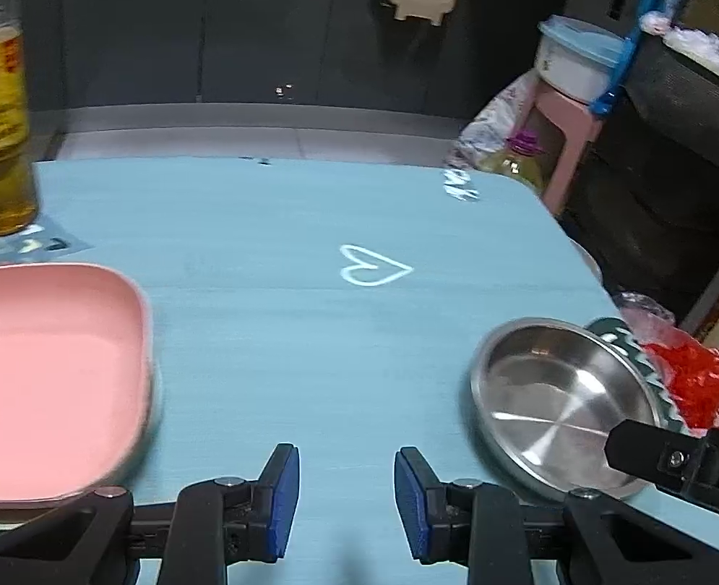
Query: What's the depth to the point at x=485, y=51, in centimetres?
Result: 144.1 cm
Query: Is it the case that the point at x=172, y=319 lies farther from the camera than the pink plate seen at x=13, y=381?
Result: Yes
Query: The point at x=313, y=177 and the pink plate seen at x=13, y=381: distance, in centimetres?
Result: 27.3 cm
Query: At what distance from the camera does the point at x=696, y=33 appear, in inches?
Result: 24.1 in
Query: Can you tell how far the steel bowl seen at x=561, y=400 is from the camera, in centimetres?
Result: 29.5 cm
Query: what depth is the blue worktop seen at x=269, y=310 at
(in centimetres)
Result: 30.6 cm
